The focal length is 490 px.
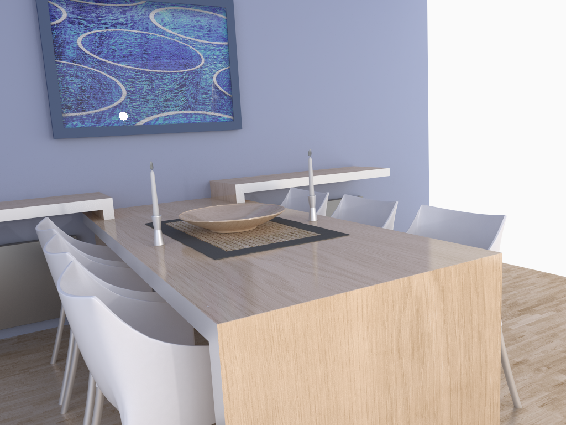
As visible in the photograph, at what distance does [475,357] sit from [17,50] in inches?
115

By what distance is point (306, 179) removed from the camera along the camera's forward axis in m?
3.42

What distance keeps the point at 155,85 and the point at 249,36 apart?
83 centimetres

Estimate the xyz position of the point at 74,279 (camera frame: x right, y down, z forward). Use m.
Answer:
(-0.64, 0.20, 1.49)

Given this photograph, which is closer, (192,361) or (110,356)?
(110,356)

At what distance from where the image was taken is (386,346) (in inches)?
55.2

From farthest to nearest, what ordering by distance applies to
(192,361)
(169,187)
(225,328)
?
(169,187)
(192,361)
(225,328)

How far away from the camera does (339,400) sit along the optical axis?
4.39ft

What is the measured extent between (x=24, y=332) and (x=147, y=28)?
6.82 feet

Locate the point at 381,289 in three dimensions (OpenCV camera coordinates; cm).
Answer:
(27, 22, 137)

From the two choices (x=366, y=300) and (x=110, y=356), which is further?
(x=366, y=300)

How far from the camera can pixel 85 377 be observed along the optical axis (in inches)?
96.5

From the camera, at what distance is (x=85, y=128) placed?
9.99 ft

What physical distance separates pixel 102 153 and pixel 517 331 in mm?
2714

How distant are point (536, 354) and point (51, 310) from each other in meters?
2.77

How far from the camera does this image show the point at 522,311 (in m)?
2.97

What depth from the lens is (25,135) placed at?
295 cm

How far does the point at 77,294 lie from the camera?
58.7 inches

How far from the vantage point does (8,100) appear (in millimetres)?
2890

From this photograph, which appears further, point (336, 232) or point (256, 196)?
point (256, 196)

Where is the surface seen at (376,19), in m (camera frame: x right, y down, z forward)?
(0.78, -1.62, 4.12)

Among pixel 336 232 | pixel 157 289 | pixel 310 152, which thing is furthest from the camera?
pixel 310 152

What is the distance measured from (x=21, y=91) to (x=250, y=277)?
2238 millimetres
